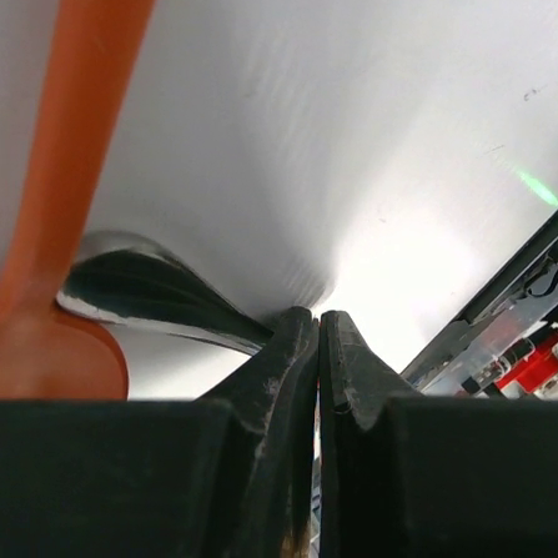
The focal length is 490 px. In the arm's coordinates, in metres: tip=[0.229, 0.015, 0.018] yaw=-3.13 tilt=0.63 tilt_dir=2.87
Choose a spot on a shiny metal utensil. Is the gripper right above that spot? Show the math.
Shiny metal utensil: at (125, 280)
Going straight down, the gripper lands at: (309, 304)
Offset right in the picture ≈ -0.038 m
Offset up in the picture ≈ 0.057 m
Picture right, in the arm's axes = (cos(yaw), sin(yaw)) = (cos(-3.13), sin(-3.13)) = (-1.000, -0.012)
Picture up, in the arm's axes = (-sin(yaw), cos(yaw)) = (0.012, -1.000)
Move = offset right · picture right + offset up · picture up = -0.038 · (-1.000, -0.012) + 0.057 · (0.012, -1.000) = (0.039, -0.057) m
New position = tip + move = (0.229, 0.015) + (0.039, -0.057) = (0.268, -0.042) m
Distance to move = √(0.039² + (-0.057)²) = 0.069 m
Lined up (within 0.02 m)? 0.069 ≥ 0.02, so no
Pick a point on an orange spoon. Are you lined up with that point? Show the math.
Orange spoon: at (14, 346)
Going straight down, the gripper lands at: (309, 304)
Offset right in the picture ≈ -0.059 m
Offset up in the picture ≈ 0.059 m (as if seen from straight overhead; perspective puts the point's pixel below the landing spot)
Picture right, in the arm's axes = (cos(yaw), sin(yaw)) = (cos(-3.13), sin(-3.13)) = (-1.000, -0.012)
Picture up, in the arm's axes = (-sin(yaw), cos(yaw)) = (0.012, -1.000)
Move = offset right · picture right + offset up · picture up = -0.059 · (-1.000, -0.012) + 0.059 · (0.012, -1.000) = (0.060, -0.058) m
New position = tip + move = (0.229, 0.015) + (0.060, -0.058) = (0.289, -0.043) m
Distance to move = √(0.060² + (-0.058)²) = 0.083 m
Lined up (within 0.02 m)? 0.083 ≥ 0.02, so no
